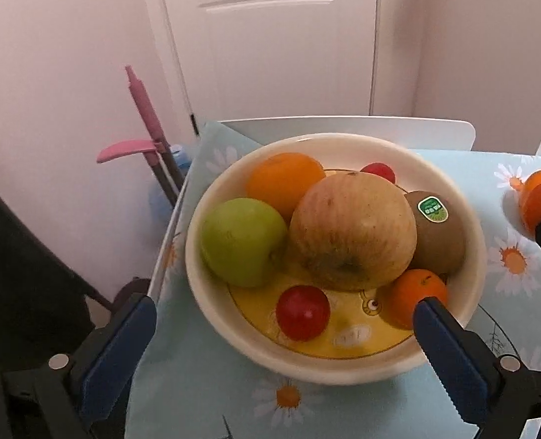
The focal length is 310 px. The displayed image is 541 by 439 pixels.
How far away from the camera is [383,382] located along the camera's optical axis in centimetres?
15.5

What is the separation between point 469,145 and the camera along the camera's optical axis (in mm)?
263

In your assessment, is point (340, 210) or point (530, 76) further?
point (530, 76)

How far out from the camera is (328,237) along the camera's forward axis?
5.74 inches

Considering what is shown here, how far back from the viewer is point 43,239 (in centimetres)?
52.6

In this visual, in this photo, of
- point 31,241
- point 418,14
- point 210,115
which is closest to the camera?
point 31,241

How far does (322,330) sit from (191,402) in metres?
0.09

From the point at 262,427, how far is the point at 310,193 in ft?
0.45

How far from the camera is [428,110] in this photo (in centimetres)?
97.9

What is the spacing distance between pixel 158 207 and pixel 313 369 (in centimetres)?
78.8

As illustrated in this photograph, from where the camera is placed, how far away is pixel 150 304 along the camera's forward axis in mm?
104

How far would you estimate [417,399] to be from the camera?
0.14 m

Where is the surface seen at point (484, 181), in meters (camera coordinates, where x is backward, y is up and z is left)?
(-0.243, 0.035, -0.207)

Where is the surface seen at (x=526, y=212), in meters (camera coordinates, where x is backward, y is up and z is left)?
(-0.191, 0.004, -0.215)

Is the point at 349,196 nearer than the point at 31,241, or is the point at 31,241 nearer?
the point at 349,196

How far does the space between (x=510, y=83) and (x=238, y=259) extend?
69.2 cm

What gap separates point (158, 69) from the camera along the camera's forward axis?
100.8 cm

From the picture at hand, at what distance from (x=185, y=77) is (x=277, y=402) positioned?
119.7 centimetres

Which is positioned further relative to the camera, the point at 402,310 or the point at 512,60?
the point at 512,60

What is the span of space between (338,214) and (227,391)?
12.3 centimetres

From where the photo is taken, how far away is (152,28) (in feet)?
2.98

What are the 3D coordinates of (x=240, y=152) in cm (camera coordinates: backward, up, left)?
(-26.9, 6.0, 2.7)

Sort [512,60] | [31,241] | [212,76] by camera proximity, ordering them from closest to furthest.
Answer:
[31,241], [512,60], [212,76]
